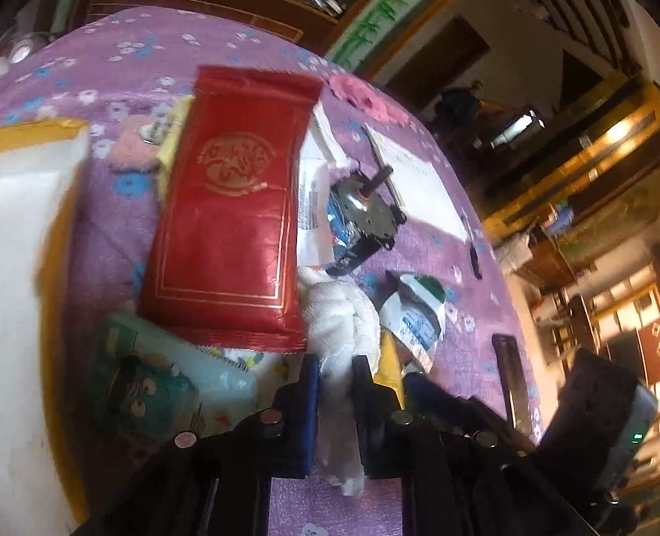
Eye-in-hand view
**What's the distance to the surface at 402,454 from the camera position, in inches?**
About 2.6 inches.

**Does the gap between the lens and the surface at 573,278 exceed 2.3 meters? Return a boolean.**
true

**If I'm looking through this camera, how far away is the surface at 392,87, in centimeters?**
375.4 centimeters, roughly.

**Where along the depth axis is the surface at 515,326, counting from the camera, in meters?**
I'd say 0.402 meters.

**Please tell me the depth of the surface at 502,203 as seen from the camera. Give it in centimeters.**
Estimated at 185.9 centimeters.

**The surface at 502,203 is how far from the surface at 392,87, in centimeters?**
About 308.5 centimeters apart.

